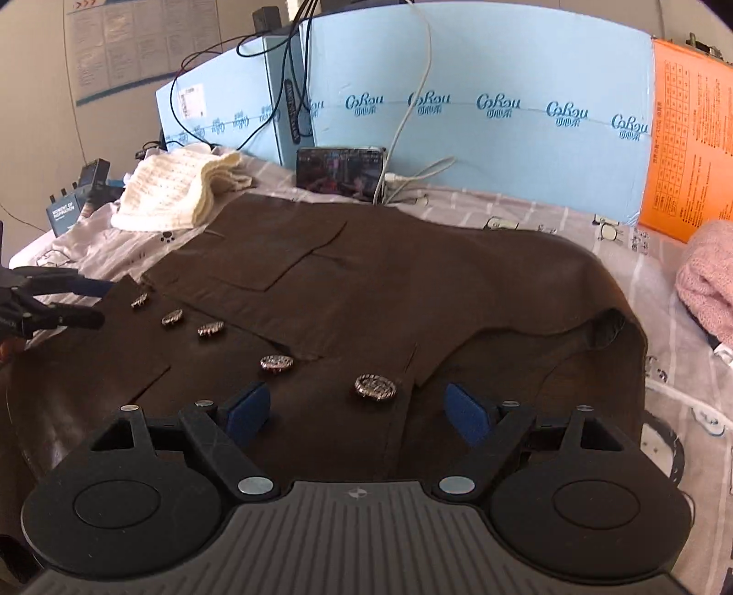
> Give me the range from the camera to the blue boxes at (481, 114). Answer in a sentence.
I'd say 34.6 centimeters.
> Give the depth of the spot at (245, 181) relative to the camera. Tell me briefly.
About 48.7 centimeters from the camera.
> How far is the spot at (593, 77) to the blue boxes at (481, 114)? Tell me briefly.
Roughly 16.0 centimeters in a straight line.
